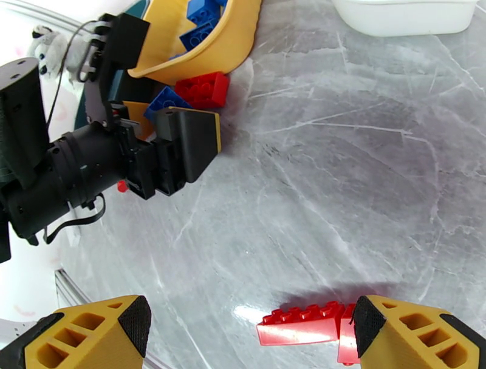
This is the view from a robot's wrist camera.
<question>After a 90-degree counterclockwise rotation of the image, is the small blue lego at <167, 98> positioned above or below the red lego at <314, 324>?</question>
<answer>below</answer>
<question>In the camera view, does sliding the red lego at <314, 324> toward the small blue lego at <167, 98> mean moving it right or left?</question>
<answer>left</answer>
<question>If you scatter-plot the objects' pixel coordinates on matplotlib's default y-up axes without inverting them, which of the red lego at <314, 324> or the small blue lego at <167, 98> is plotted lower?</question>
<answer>the small blue lego</answer>
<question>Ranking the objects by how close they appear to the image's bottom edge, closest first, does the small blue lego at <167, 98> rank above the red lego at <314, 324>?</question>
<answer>no</answer>
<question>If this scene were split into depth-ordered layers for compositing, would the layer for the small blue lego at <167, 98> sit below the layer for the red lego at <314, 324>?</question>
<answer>yes</answer>
